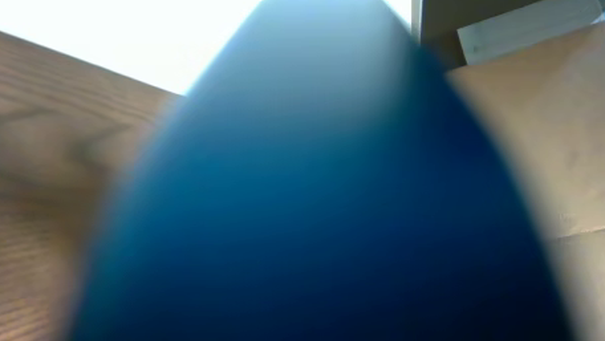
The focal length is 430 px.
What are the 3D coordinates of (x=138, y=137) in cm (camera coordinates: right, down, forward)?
(-19.8, -4.0, 52.1)

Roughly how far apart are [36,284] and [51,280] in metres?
0.014

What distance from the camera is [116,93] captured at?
0.499 metres

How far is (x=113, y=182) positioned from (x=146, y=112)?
0.131 m

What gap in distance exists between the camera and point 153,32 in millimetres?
438

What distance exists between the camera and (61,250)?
36.8 cm

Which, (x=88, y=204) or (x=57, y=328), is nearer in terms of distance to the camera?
(x=57, y=328)

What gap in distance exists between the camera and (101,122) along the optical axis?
46.2 centimetres

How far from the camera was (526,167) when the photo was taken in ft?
2.918

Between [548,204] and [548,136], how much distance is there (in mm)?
142

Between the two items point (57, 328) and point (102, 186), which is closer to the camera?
point (57, 328)

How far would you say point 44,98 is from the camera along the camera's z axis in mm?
391

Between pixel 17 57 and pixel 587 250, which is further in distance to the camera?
pixel 587 250

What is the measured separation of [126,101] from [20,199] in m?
0.204

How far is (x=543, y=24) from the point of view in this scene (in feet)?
7.532

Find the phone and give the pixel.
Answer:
[317, 208]

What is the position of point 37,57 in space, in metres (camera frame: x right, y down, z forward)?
(-0.245, -0.104, 0.394)

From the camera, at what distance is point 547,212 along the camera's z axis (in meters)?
0.881
